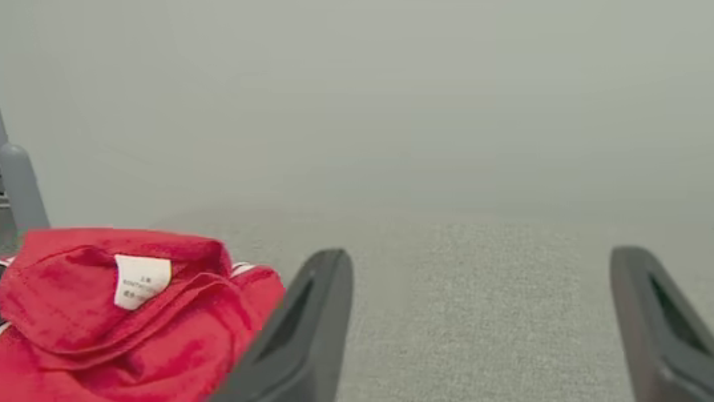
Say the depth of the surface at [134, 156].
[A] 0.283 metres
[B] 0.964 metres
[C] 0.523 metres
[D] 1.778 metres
B

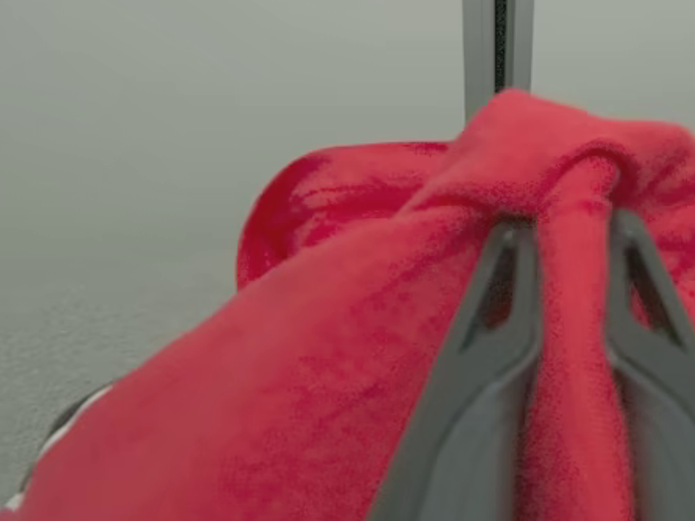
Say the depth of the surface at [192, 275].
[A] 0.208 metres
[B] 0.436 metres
B

